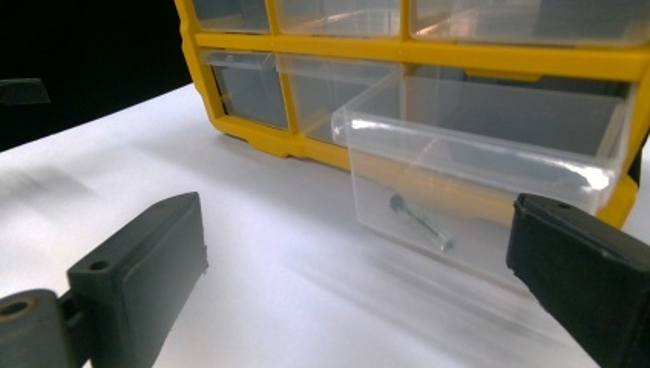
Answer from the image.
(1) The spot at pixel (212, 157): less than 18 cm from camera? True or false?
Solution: False.
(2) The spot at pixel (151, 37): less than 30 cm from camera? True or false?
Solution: False.
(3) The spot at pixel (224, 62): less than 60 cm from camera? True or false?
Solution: True.
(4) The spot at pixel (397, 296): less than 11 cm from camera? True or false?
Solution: False.
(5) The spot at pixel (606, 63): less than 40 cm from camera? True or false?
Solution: True.
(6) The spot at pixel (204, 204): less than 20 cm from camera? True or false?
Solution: False.
